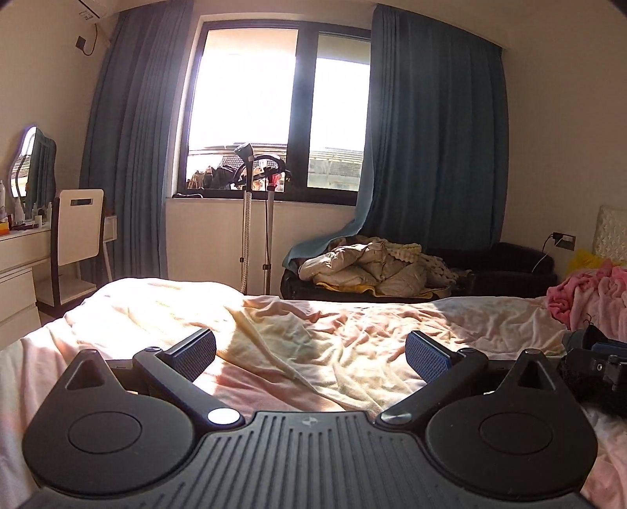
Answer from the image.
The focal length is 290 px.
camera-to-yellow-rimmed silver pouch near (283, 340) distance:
can't see any yellow-rimmed silver pouch
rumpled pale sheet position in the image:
(313, 336)
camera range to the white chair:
1.06 metres
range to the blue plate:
not visible
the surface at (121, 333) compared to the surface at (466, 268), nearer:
the surface at (121, 333)
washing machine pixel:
washing machine not visible
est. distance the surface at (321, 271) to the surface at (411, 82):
1.41 metres
